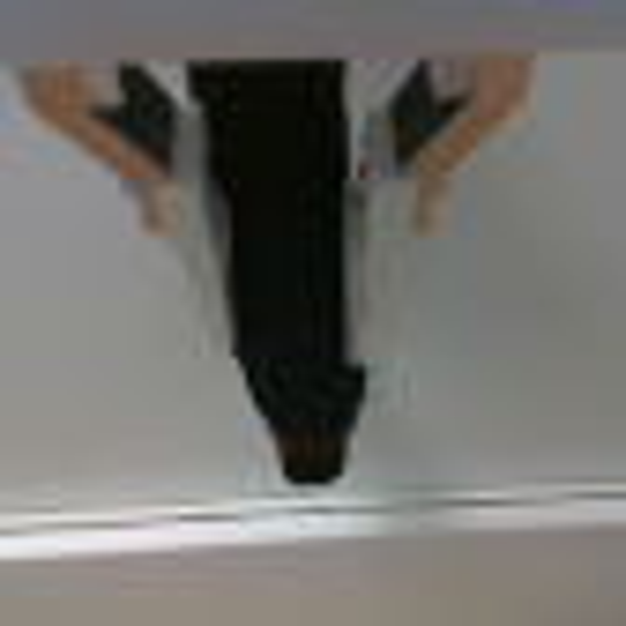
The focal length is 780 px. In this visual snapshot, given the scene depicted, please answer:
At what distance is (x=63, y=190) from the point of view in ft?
1.181

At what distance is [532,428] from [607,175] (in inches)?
6.50

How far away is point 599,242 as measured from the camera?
1.268 feet

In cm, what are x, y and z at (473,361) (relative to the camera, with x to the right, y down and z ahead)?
(8.5, 2.6, 43.5)

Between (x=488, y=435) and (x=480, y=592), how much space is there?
0.112 meters

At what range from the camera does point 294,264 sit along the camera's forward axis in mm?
177

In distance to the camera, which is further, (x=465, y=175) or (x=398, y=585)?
(x=398, y=585)

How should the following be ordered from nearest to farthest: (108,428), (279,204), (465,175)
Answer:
(279,204) < (465,175) < (108,428)

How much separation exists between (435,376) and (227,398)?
0.387 feet

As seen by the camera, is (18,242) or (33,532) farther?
(33,532)

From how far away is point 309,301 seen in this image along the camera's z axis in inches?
7.14

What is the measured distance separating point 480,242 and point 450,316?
0.047 meters

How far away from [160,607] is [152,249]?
24.4 cm

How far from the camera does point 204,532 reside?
48.2 cm

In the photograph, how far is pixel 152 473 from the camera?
0.478 meters

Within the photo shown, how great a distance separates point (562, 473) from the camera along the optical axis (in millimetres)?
484

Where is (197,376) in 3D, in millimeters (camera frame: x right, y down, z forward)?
(-68, 34, 431)

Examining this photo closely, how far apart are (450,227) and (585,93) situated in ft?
0.276

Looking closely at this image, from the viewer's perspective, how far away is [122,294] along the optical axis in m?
0.397

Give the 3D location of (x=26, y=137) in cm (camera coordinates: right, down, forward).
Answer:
(-12.8, -7.7, 34.3)

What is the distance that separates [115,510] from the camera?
48.8cm

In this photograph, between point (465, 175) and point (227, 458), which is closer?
point (465, 175)

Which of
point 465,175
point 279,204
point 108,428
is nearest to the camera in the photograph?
point 279,204
